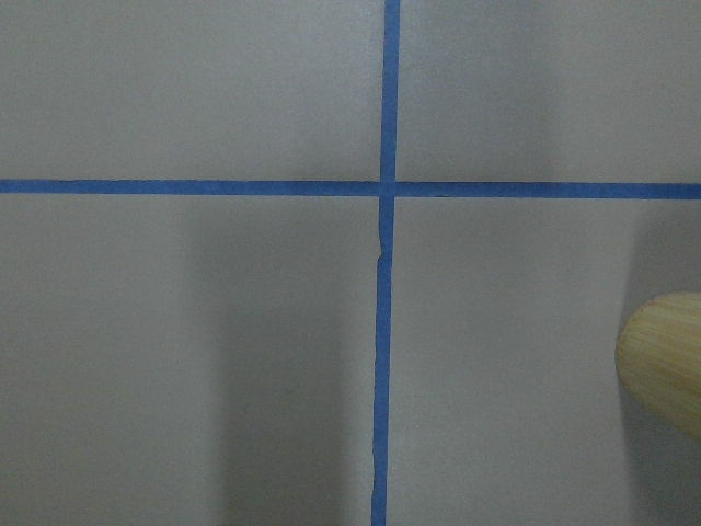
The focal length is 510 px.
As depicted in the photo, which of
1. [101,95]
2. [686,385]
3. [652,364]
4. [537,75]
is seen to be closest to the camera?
[686,385]

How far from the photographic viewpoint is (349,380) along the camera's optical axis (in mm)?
341

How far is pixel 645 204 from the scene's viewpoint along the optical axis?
318 mm

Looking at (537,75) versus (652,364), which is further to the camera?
(537,75)

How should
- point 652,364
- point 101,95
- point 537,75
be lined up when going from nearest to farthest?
point 652,364, point 537,75, point 101,95

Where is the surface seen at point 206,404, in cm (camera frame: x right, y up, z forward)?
(-10.1, -10.0, 35.2)

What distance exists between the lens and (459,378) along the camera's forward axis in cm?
33.4

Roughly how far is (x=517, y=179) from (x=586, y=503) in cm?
21.5

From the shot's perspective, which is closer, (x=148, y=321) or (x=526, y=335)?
(x=526, y=335)

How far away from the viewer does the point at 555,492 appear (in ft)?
1.083

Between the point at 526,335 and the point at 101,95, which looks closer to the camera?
the point at 526,335

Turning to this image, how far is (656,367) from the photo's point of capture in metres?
0.271

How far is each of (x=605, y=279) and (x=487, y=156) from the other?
0.356ft

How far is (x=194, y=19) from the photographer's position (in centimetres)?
34.4

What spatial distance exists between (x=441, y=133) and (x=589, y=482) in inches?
9.70

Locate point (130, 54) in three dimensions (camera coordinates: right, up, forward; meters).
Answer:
(-0.152, 0.143, 0.349)

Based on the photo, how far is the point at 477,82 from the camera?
32.7 cm

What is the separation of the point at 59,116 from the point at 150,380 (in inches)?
7.74

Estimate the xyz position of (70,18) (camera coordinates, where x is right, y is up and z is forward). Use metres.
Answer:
(-0.197, 0.170, 0.353)

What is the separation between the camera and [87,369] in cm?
36.0

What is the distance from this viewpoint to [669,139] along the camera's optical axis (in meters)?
0.316

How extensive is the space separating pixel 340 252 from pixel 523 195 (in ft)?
0.407

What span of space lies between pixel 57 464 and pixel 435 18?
1.333 feet
